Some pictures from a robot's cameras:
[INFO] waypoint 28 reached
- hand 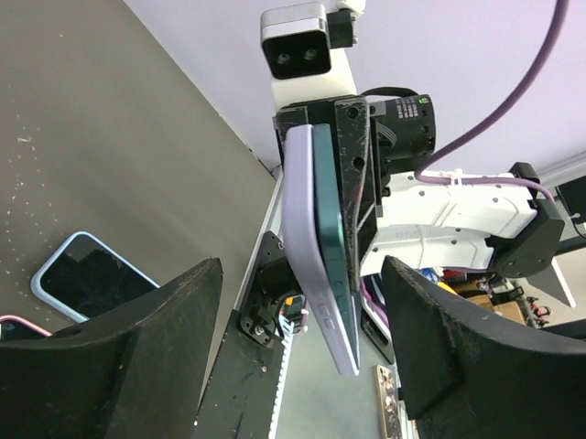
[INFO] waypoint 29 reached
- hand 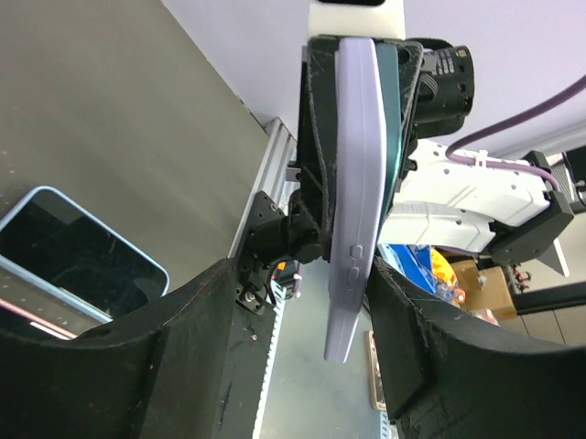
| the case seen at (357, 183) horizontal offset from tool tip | right by 0.018 meters |
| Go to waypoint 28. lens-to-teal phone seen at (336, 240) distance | 0.128 meters |
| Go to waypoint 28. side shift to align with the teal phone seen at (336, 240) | right by 0.013 meters |
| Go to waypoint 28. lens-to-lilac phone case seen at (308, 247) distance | 0.126 meters |
